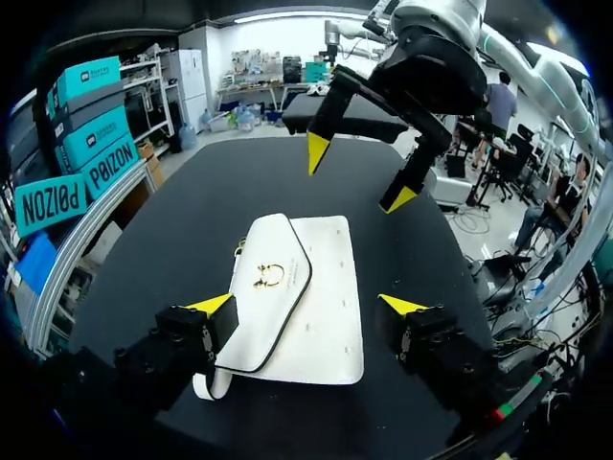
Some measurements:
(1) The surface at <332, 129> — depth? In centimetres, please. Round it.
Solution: 16 cm
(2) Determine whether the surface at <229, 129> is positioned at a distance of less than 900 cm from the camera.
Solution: yes
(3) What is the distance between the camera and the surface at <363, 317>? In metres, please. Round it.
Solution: 0.23 m
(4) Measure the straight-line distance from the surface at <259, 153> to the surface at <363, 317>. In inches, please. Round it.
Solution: 21 in
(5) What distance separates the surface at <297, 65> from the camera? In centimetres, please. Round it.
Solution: 318 cm
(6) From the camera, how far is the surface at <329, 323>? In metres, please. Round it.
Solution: 0.17 m
